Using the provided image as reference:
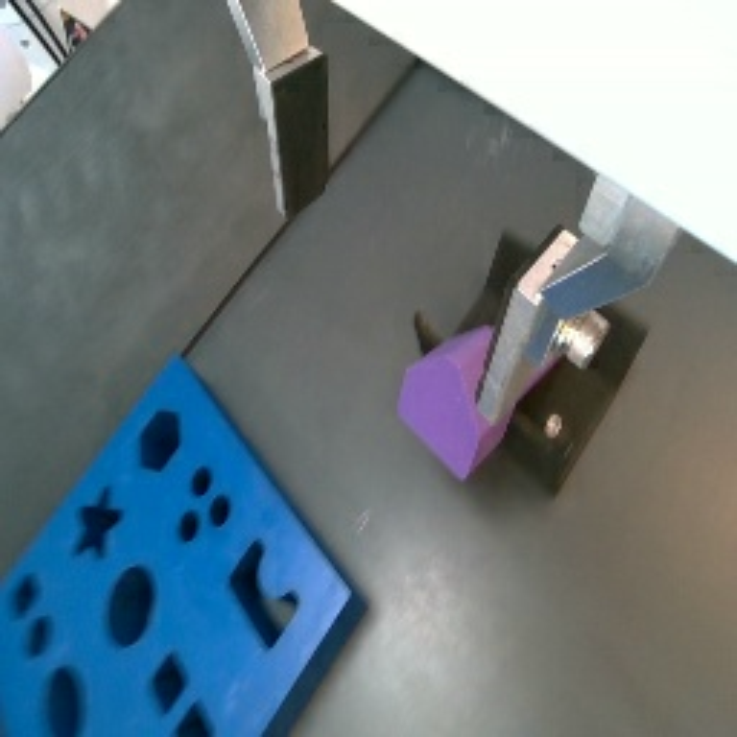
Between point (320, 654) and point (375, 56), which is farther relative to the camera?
point (375, 56)

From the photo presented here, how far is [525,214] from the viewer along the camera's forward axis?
0.408 m

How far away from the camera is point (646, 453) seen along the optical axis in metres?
0.315

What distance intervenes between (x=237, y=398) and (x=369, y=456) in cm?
14.0

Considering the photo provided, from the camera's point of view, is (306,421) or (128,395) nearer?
(306,421)

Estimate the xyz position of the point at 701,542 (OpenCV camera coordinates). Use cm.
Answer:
(22.1, 8.3, 28.9)

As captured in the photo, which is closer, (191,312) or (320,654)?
(320,654)

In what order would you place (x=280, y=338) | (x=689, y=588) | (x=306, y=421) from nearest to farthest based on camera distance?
1. (x=689, y=588)
2. (x=306, y=421)
3. (x=280, y=338)

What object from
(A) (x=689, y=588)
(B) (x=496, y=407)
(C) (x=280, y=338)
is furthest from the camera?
(C) (x=280, y=338)

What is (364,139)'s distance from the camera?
0.495m

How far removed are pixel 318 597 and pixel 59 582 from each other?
0.221 m

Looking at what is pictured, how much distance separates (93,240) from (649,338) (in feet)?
1.584

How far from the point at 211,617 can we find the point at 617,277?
0.304 meters

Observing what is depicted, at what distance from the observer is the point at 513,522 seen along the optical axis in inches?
12.80

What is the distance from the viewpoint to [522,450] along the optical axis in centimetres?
30.9

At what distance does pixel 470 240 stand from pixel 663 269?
155 millimetres

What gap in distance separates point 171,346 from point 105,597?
7.36 inches

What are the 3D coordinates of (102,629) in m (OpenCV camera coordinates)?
(-0.191, 0.144, 0.332)

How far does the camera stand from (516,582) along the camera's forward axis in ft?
1.022

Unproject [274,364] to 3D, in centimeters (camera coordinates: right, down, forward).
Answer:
(-8.1, -0.5, 43.0)

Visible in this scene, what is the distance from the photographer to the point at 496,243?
406 millimetres

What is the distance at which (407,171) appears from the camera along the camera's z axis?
0.463 metres

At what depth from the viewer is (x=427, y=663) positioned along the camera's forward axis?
0.310 metres
